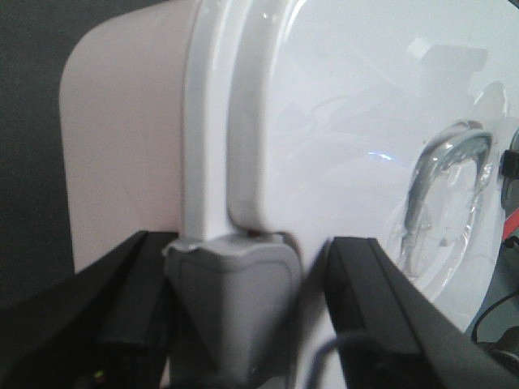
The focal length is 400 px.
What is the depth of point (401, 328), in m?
0.07
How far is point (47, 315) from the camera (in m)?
0.07
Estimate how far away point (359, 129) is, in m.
0.11
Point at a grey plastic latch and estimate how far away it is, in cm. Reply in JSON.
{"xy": [237, 283], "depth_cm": 8.4}
